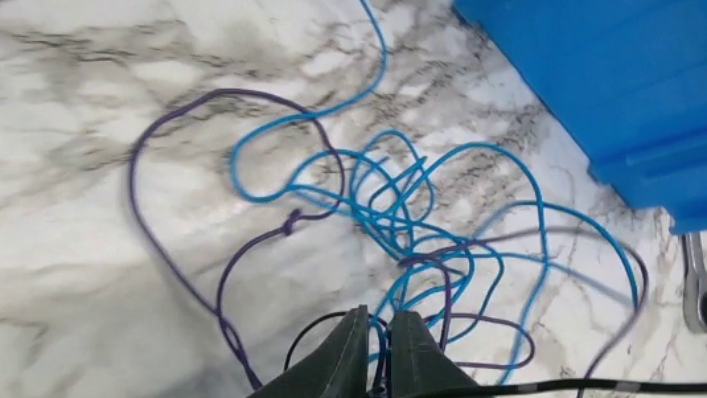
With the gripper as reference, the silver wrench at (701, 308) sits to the right.
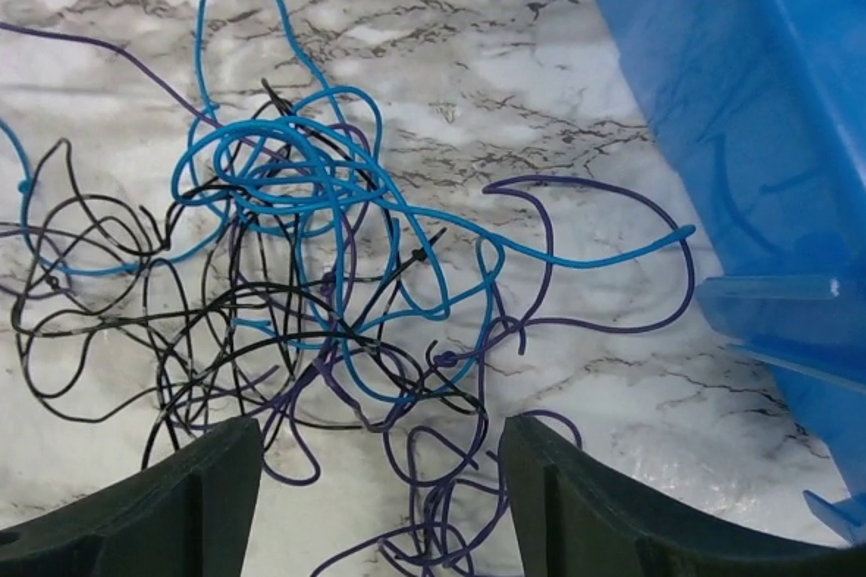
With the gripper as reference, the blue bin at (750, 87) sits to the right.
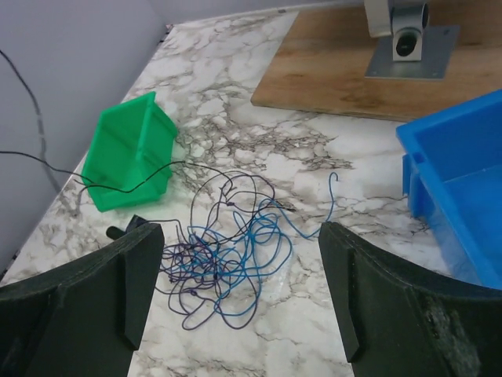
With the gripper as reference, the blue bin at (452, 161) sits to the right.
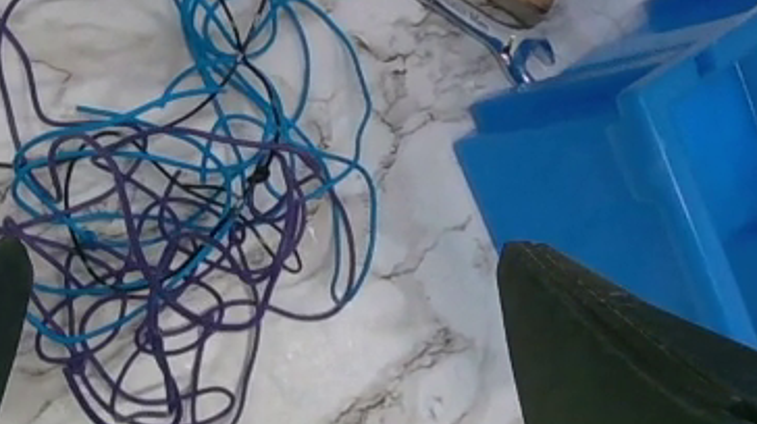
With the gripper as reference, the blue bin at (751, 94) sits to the right.
